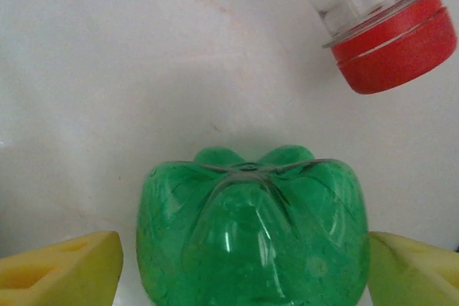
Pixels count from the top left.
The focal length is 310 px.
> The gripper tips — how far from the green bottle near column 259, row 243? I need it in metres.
about 0.028 m
